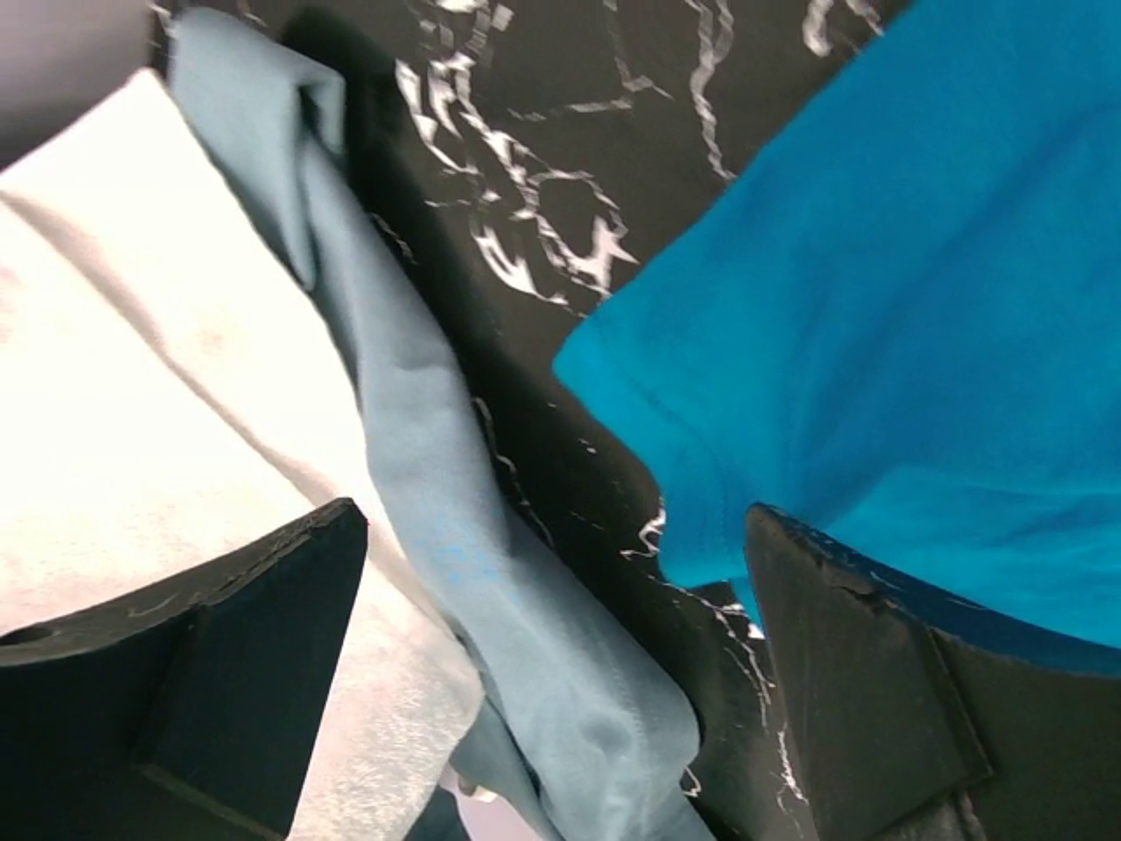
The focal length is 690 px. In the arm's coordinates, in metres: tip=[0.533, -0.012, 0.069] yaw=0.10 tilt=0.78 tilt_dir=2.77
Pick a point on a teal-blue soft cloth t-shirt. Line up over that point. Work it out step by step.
Teal-blue soft cloth t-shirt: pixel (873, 349)
Going straight down, the gripper lands at: (679, 429)
Offset right in the image ~ 0.042 m
Offset up in the image ~ 0.036 m
Image right, in the arm's axes = (cos(yaw), sin(yaw)) = (cos(0.10), sin(0.10)) = (0.995, 0.100)
Image up, in the arm's axes = (-sin(yaw), cos(yaw)) = (-0.100, 0.995)
Move = offset right * image right + offset up * image up = 0.042 * (0.995, 0.100) + 0.036 * (-0.100, 0.995) = (0.038, 0.040) m
Target = tip + move = (0.533, -0.012) + (0.038, 0.040) = (0.571, 0.028) m
Length of the move = sqrt(0.038**2 + 0.040**2) = 0.055 m
Lined up before moving (within 0.02 m)? 0.055 >= 0.02, so no
